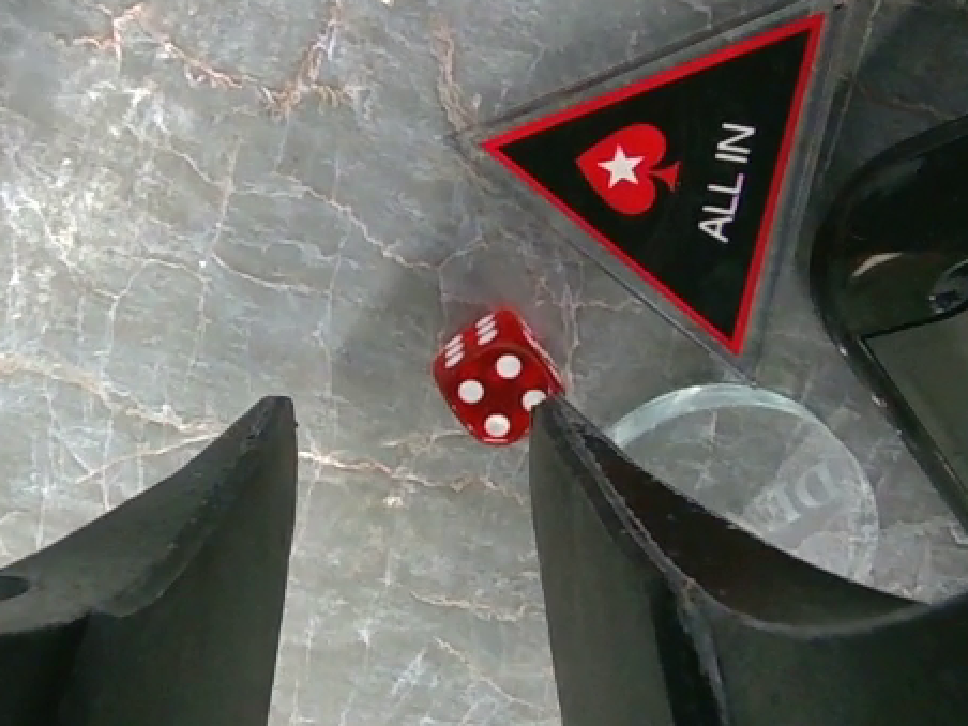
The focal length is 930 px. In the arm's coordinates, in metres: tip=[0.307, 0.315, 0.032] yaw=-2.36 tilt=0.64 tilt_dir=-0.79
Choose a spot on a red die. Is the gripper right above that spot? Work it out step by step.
Red die: at (497, 375)
Where the gripper would land: (413, 368)
Error right in the picture ≈ 0.015 m
Error up in the picture ≈ 0.002 m
Picture right, in the arm's axes = (cos(yaw), sin(yaw)) = (cos(-2.36), sin(-2.36)) = (-0.710, -0.704)
Picture up, in the arm's axes = (-sin(yaw), cos(yaw)) = (0.704, -0.710)
Move = error right × picture right + error up × picture up = 0.015 × (-0.710, -0.704) + 0.002 × (0.704, -0.710) = (-0.009, -0.012) m
Goal = tip + move = (0.307, 0.315) + (-0.009, -0.012) = (0.298, 0.303) m
Length of the move = √((-0.009)² + (-0.012)²) = 0.015 m
Lined up (within 0.02 m)? 0.015 < 0.02, so yes
